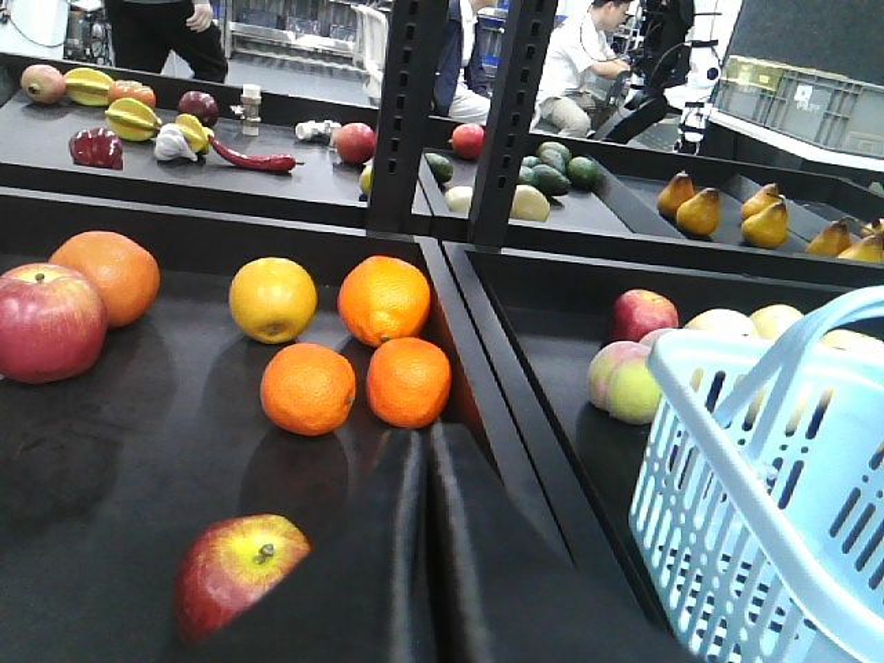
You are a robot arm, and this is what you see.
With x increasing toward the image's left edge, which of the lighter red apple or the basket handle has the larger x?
The lighter red apple.

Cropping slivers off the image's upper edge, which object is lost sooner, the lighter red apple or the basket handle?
The basket handle.

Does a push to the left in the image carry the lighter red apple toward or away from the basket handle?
Away from.

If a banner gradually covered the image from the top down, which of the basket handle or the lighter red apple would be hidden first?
The basket handle.

